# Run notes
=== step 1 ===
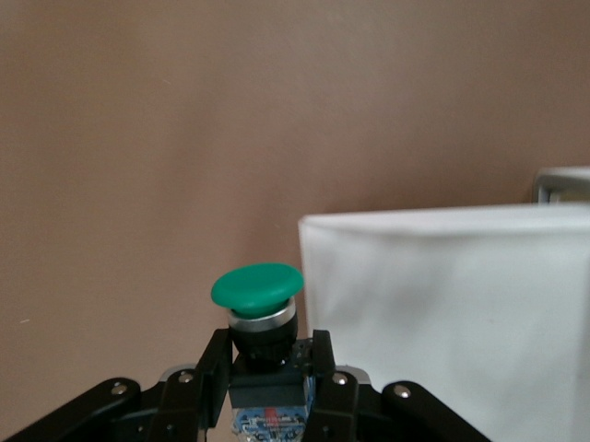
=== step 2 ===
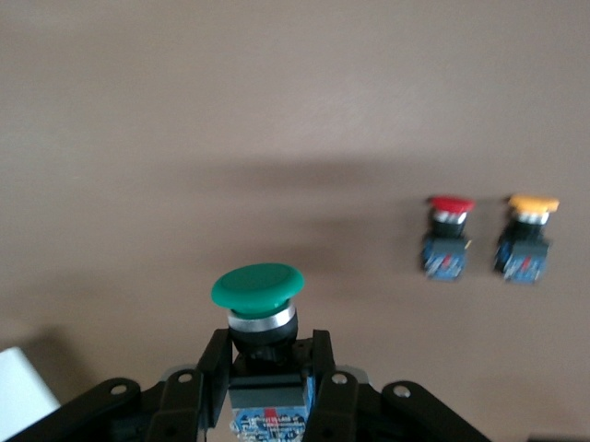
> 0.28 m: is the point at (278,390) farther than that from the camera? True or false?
False
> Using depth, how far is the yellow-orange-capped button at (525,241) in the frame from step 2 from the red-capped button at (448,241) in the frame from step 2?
0.072 m
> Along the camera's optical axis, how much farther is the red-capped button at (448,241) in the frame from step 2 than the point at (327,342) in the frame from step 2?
0.191 m
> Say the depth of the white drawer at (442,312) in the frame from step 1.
0.251 m
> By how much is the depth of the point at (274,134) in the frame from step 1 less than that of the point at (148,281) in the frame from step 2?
0.082 m
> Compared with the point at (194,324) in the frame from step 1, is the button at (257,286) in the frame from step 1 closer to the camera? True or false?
True
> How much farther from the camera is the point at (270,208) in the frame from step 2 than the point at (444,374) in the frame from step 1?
0.125 m
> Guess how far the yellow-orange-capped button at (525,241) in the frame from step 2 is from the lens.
0.333 m
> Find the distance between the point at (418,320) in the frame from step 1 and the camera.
0.255 m
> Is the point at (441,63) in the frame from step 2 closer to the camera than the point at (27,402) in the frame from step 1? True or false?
True
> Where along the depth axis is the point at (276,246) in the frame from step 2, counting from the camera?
0.382 m
